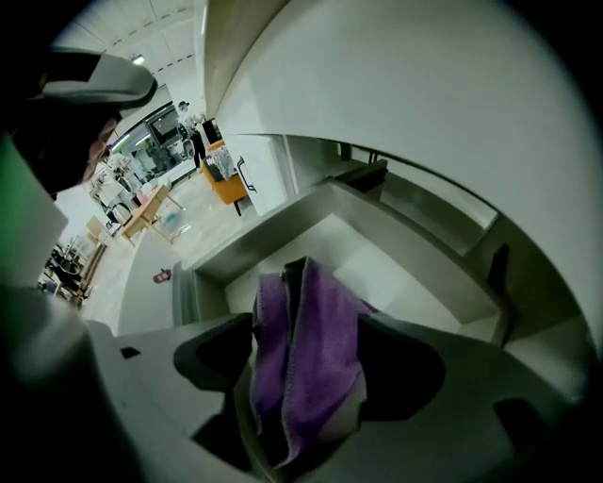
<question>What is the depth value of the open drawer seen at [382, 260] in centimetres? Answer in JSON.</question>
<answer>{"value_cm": 15.6}</answer>
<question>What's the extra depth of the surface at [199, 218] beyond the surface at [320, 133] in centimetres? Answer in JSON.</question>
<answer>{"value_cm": 131.6}</answer>
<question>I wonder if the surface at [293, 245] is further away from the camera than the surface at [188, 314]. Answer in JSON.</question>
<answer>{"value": true}</answer>
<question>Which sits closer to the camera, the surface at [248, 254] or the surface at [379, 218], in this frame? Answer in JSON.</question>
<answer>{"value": "surface at [379, 218]"}</answer>
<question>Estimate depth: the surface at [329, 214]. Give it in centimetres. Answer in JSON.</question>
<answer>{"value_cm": 21.6}</answer>
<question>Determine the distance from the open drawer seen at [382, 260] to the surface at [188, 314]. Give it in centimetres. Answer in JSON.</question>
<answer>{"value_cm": 21.2}</answer>
